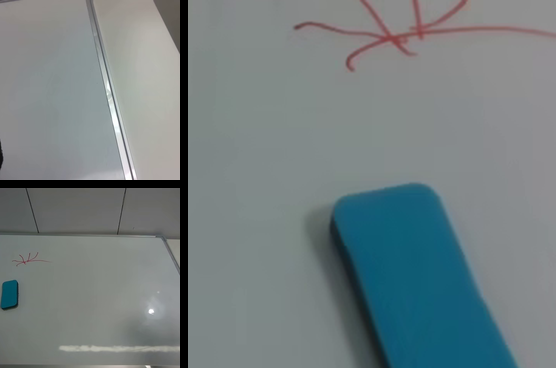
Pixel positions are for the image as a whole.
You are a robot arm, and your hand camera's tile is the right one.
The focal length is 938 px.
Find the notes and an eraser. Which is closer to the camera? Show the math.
Notes: at (417, 33), depth ≈ 46.3 cm
Eraser: at (422, 302), depth ≈ 37.8 cm
Comparison: 37.8 < 46.3
Closer: eraser
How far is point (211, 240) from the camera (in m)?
0.41
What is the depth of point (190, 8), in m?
0.48
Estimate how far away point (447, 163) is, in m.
0.42
